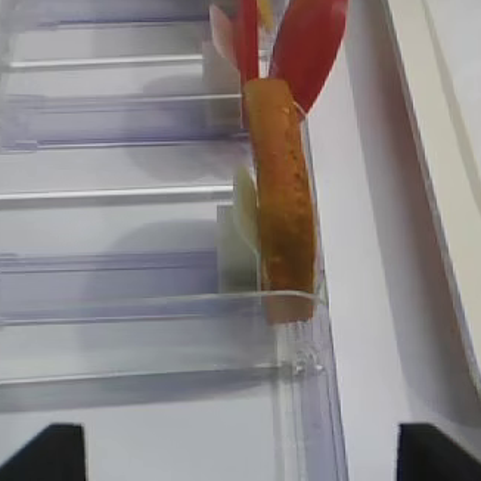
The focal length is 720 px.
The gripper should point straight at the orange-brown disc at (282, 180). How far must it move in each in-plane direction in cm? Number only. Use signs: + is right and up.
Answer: 2, 2
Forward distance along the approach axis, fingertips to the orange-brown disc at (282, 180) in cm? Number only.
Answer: 15
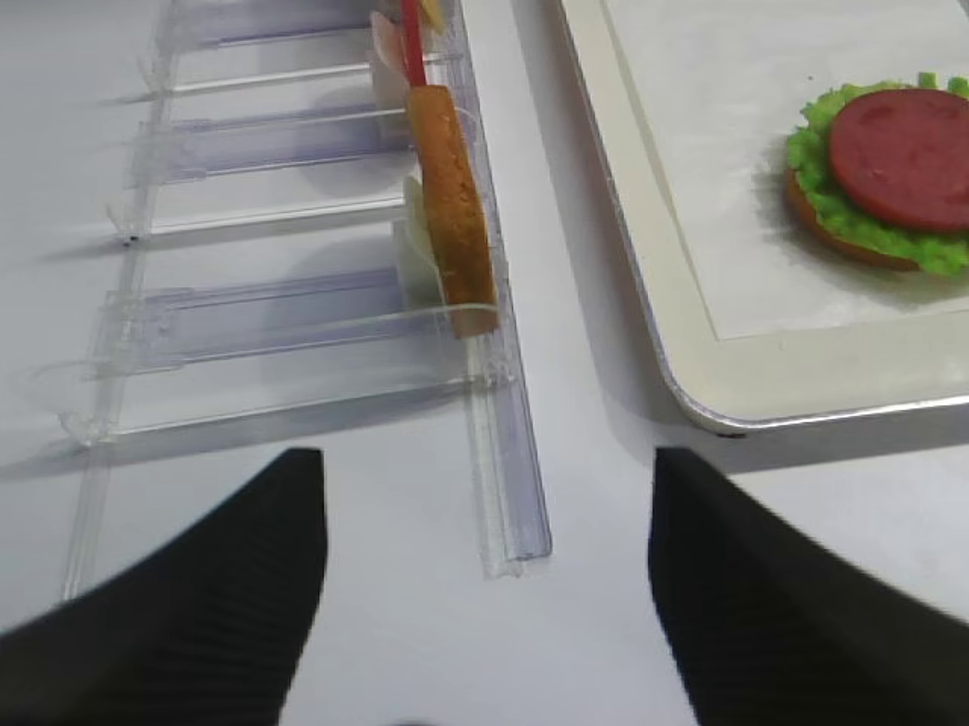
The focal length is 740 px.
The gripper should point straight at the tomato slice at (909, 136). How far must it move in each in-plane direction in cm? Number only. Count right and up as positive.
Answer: 19, 3
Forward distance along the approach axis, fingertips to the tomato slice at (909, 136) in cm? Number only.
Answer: 24
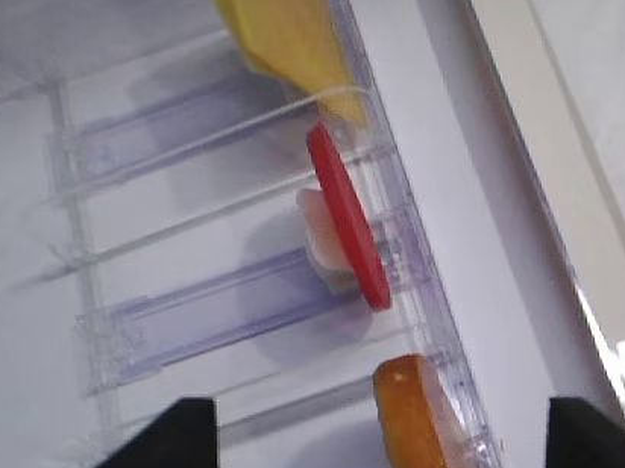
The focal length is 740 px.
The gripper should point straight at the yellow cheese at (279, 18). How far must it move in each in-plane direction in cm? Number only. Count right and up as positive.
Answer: -4, 6
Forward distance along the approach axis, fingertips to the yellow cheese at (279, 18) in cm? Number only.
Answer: 25
